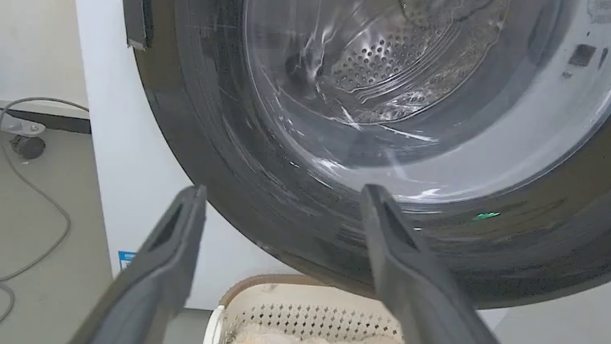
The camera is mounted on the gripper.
**What's the distance to the point at <136, 188> from the camera position?**
About 18.6 inches.

**What's the range from the camera to the point at <376, 149>?**
About 18.5 inches.

**What's the camera's distance to the point at <31, 271>?**
About 25.7 inches.

**Which is closer to the camera if you compare the point at <549, 334> and the point at <260, 340>?**
The point at <260, 340>.

